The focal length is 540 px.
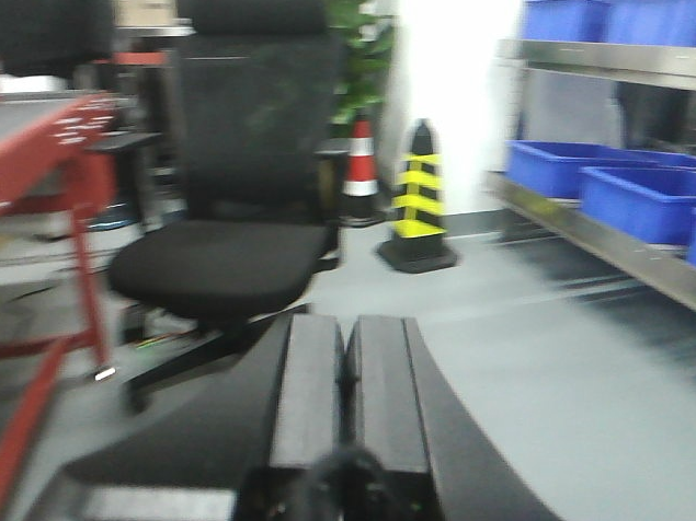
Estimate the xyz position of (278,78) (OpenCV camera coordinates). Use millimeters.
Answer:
(-197, -522, 1525)

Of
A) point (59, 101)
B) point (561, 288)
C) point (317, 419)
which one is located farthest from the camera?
point (561, 288)

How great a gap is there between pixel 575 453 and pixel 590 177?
0.931 metres

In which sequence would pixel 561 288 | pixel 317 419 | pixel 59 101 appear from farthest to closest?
pixel 561 288
pixel 59 101
pixel 317 419

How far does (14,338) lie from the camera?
1790 millimetres

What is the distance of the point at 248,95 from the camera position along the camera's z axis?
5.026 ft

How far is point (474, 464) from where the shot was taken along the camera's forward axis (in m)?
0.077

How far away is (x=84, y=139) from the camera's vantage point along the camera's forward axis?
4.411 ft

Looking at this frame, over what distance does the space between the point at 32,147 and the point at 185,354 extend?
0.716m

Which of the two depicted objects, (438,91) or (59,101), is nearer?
(59,101)

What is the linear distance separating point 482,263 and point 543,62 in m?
0.831

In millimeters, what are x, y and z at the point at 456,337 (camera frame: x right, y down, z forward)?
(360, 256, 1823)

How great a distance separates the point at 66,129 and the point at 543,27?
1651 millimetres

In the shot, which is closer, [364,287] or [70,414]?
[70,414]

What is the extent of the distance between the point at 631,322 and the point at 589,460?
2.463ft

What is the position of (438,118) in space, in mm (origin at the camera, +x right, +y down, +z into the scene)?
(393, -614, 2328)

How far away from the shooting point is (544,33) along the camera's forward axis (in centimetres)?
197.1

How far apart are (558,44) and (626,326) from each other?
3.297ft

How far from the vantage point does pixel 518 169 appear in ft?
7.272

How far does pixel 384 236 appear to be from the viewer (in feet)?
8.586

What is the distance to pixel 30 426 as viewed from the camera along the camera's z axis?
4.177 feet

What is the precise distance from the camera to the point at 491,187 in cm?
236.7
